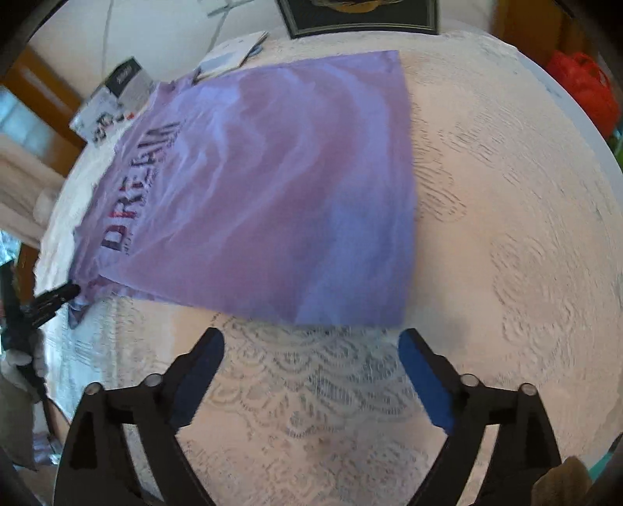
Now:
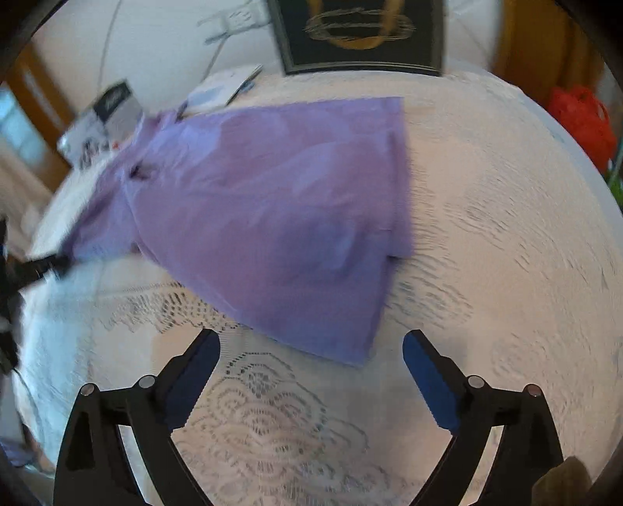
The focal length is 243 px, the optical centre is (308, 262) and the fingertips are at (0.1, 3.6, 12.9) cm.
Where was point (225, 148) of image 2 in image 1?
[243, 99]
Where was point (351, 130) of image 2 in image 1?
[355, 79]
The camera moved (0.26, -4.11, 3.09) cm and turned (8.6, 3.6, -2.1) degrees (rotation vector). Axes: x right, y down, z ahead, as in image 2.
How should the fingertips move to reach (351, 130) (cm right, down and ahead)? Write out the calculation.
In image 1: (355, 79)
Lens distortion: too large to triangulate
Depth ≈ 22.7 cm
Right of the camera ≈ 4.6 cm
Down from the camera ≈ -14.0 cm
From the fingertips = (right, down, depth) - fingertips = (4.6, -14.0, 22.7) - (0.1, 3.6, 12.9) = (4.5, -17.6, 9.8) cm
Would closing now pinch that exact spot? no
